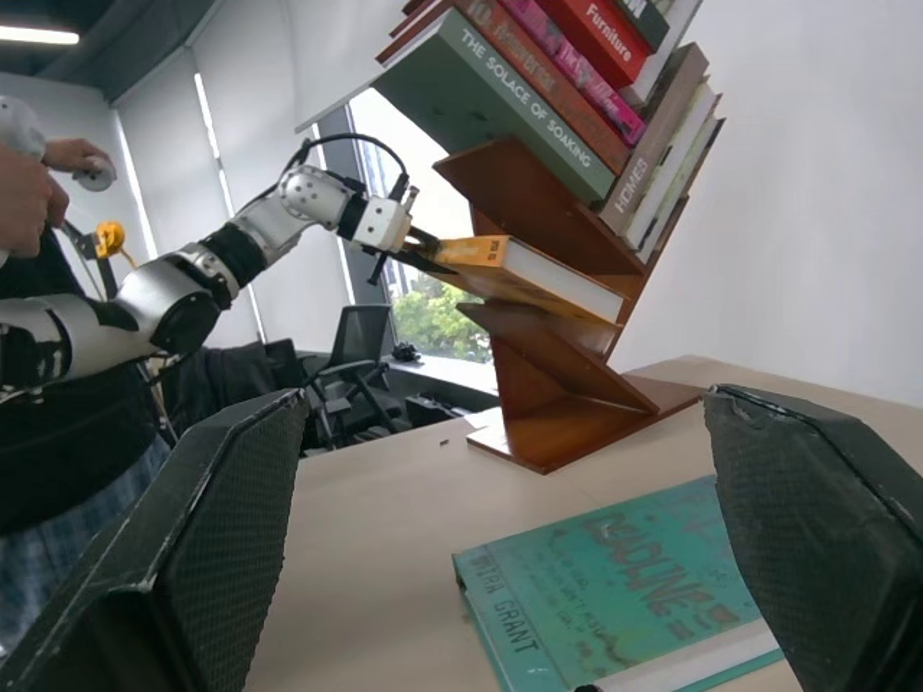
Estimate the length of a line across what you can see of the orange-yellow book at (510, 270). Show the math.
True size ≈ 18.0 cm
Edge pixels: (437, 254), (617, 294)
Apparent size = √((617 - 437)² + (294 - 254)²) = 184 px
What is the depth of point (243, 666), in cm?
6.8
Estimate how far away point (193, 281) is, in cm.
47.9
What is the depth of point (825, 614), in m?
0.07
